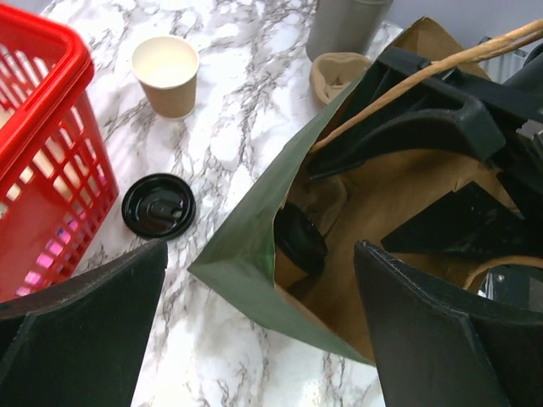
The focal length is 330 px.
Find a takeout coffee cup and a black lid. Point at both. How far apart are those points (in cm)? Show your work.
Takeout coffee cup: pixel (165, 59), depth ≈ 44.0 cm
Black lid: pixel (159, 203), depth ≈ 43.4 cm
Difference in the image plane ≈ 19.3 cm
Depth difference = 44.0 − 43.4 = 0.6 cm
Total distance = √(difference in the image plane² + depth difference²) = √(19.3² + 0.6²) = 19.3 cm
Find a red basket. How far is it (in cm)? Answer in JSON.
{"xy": [59, 191], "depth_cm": 29.7}
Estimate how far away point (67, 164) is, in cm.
29.4
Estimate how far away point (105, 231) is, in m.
0.43
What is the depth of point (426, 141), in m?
0.14
